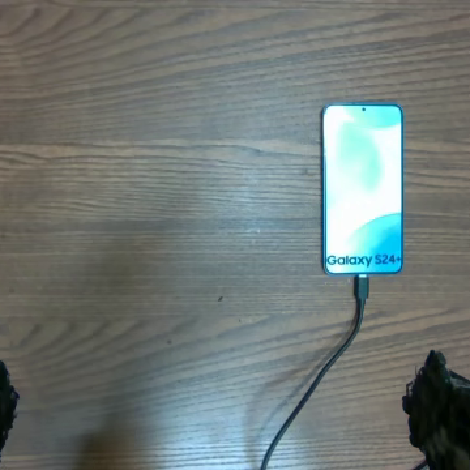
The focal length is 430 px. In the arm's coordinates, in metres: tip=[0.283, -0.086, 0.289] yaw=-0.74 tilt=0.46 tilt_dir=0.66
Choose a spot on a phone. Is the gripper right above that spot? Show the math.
Phone: at (362, 124)
Where the gripper would land: (190, 269)
Gap right in the picture ~ 0.156 m
Gap up in the picture ~ 0.136 m
Picture right, in the arm's axes = (cos(yaw), sin(yaw)) = (cos(-0.74), sin(-0.74)) = (0.738, -0.674)
Picture up, in the arm's axes = (-sin(yaw), cos(yaw)) = (0.674, 0.738)
Move = gap right * picture right + gap up * picture up = 0.156 * (0.738, -0.674) + 0.136 * (0.674, 0.738) = (0.207, -0.005) m
New position = tip + move = (0.283, -0.086) + (0.207, -0.005) = (0.490, -0.091) m
Distance to move = sqrt(0.207**2 + (-0.005)**2) = 0.207 m
Lined up (within 0.02 m)? 0.207 >= 0.02, so no
